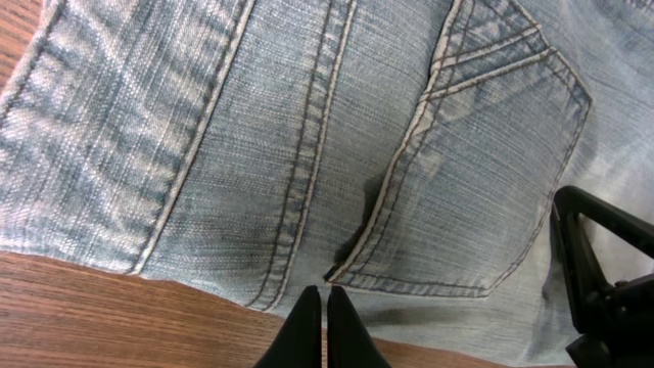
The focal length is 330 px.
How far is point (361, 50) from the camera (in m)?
0.109
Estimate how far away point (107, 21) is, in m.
0.077
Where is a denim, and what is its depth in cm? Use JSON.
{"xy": [264, 147], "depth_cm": 10.1}
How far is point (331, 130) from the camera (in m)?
0.110
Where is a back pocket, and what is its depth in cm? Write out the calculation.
Location: (480, 158)
Edges: (413, 294), (539, 26)
Span in the image = sqrt((539 - 413)**2 + (294 - 26)**2) = 296 px
Actual span ~ 12.9 cm
Distance = focal length * actual span / span in the image = 330 * 12.9 / 296 = 14.4 cm
